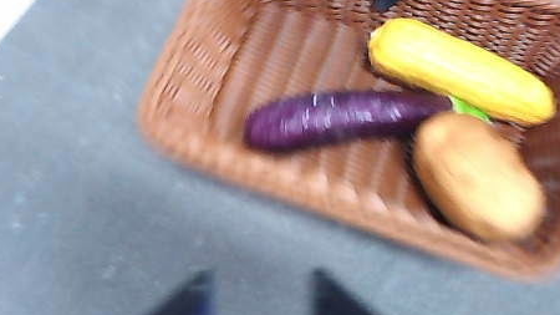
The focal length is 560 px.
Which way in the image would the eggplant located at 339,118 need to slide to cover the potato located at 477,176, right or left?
right

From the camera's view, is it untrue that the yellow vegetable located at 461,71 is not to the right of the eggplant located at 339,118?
yes

